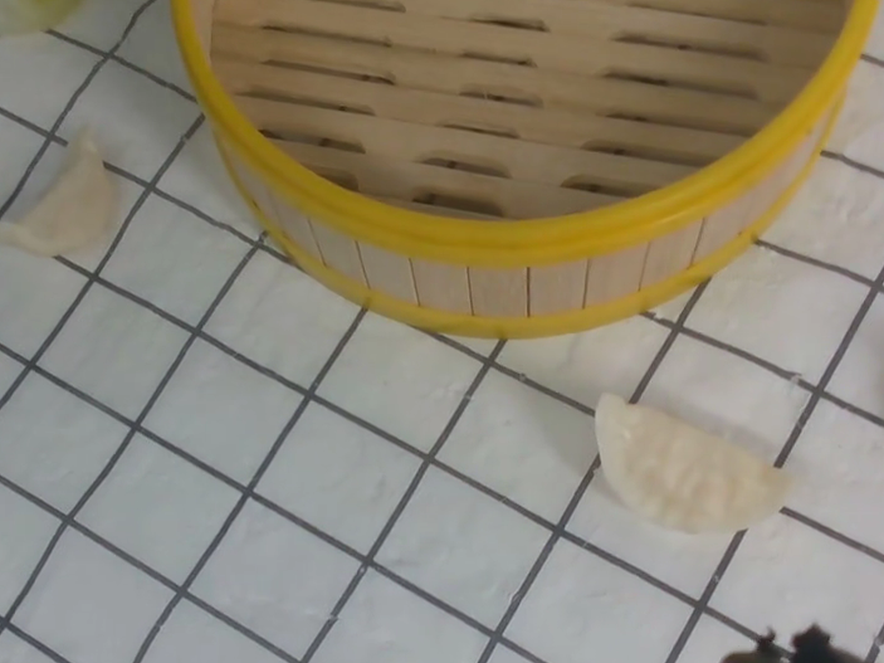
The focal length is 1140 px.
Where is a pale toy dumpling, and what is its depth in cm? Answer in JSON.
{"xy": [688, 479], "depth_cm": 34.7}
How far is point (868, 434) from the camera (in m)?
0.359
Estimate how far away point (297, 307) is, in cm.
40.5
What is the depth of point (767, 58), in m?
0.372
